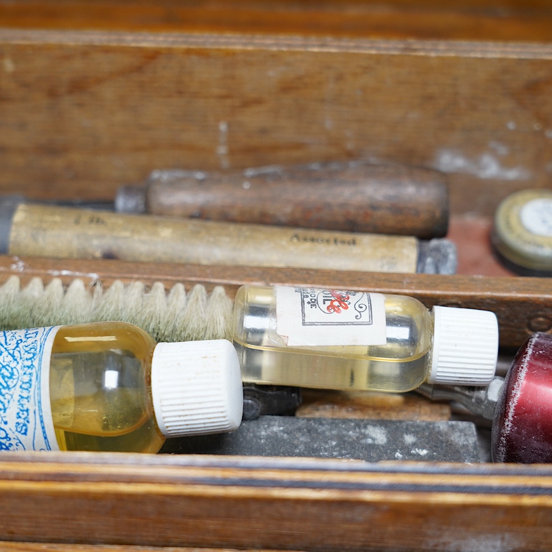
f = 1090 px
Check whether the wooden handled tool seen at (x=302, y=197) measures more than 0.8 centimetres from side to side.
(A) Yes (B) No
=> A
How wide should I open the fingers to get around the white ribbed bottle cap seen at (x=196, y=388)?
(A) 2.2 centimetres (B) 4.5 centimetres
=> A
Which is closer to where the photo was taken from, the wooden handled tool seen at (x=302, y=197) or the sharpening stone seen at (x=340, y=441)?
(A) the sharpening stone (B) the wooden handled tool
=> A
